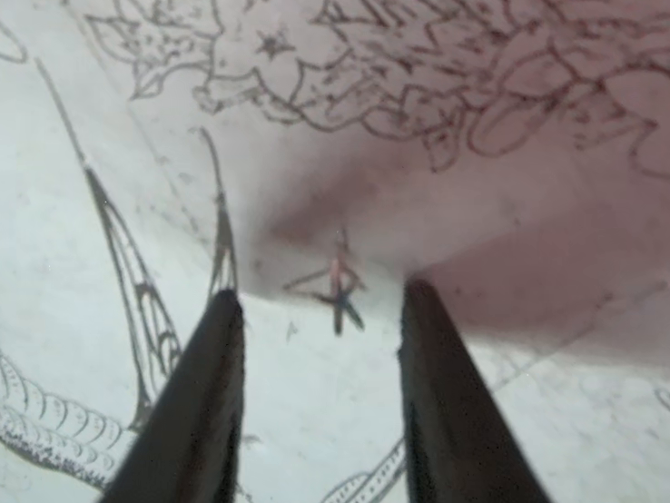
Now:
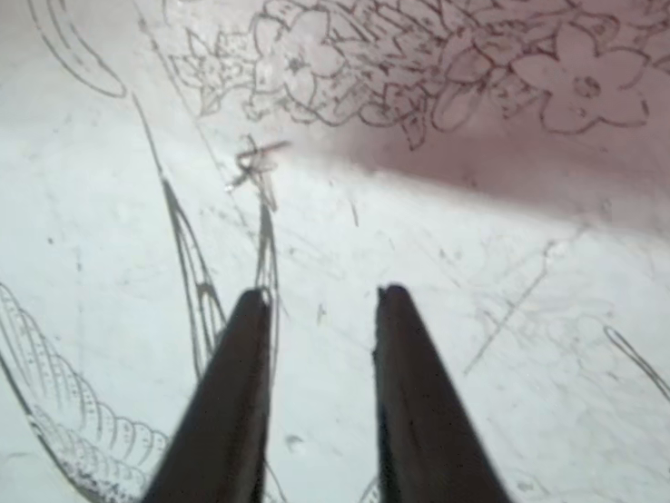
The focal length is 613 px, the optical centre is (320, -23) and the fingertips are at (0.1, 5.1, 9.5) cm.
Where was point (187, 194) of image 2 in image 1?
[119, 187]
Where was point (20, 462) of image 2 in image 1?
out of view
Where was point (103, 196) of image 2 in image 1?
[6, 177]
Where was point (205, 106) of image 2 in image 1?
[140, 87]
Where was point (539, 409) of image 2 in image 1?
[551, 450]
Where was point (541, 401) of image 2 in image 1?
[555, 444]
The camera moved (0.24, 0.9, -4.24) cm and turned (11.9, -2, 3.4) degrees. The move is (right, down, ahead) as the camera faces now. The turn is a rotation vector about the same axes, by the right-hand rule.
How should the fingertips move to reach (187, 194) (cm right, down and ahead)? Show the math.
Same point in image 1: (119, 187)
Lens distortion: small
Corrected for the turn = (119, 187) rotated by (-11.9, 2, -3.4) degrees = (141, 352)
Shift in y = 352 - 194 = 158 px
Pixels from centre = 352 - (-23) = 375 px
Depth = (focal length * move down - pixels from centre * move ahead) / shift = (613 * 0.9 - 375 * (-4.24)) / 158 = (551.7 - (-1590)) / 158 = 2141.7 / 158 = 13.6 cm
Right of the camera ≈ -2.9 cm
Down from the camera ≈ 4.5 cm
Offset = (right, down, depth) - fingertips = (-2.9, 4.5, 13.6) - (0.1, 5.1, 9.5) = (-3.0, -0.6, 4.1) cm
Would the fingertips close on that exact spot? no
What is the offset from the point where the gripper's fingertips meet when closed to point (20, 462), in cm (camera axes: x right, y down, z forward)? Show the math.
Same point in image 1: out of view, so can't triangulate
Depth by eye ≈ 17.3 cm
Right of the camera ≈ -8.5 cm
Down from the camera ≈ 12.8 cm
Offset = (right, down, depth) - fingertips = (-8.5, 12.8, 17.3) - (0.1, 5.1, 9.5) = (-8.6, 7.7, 7.8) cm
Would the fingertips close on that exact spot? no
